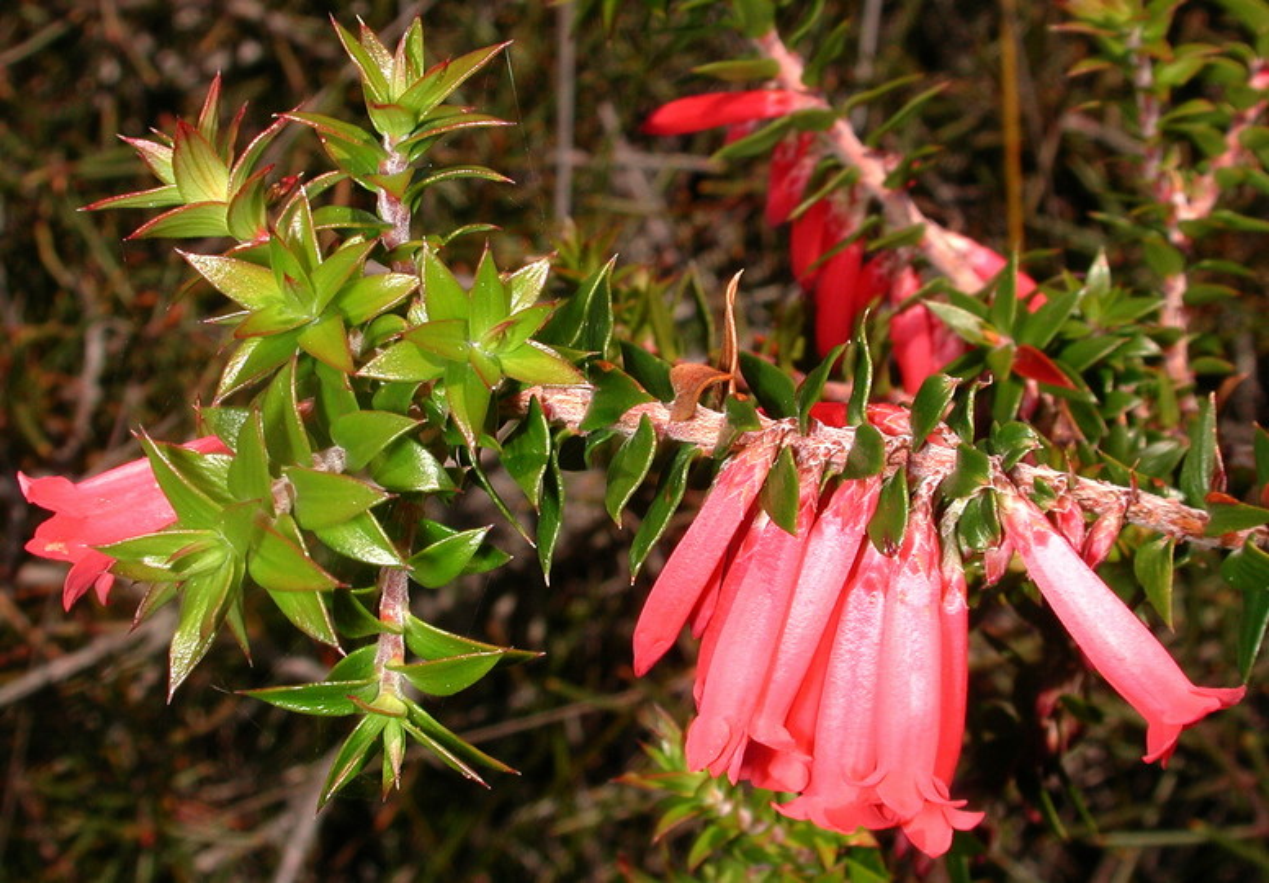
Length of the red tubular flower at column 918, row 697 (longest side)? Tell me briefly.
2.3 centimeters or so.
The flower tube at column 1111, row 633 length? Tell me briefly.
About 1.9 centimeters, I think.
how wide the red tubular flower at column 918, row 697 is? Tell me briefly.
Around 0.5 centimeters across.
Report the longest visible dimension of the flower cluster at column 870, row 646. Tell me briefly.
I'd put the flower cluster at column 870, row 646 at 3.9 centimeters.
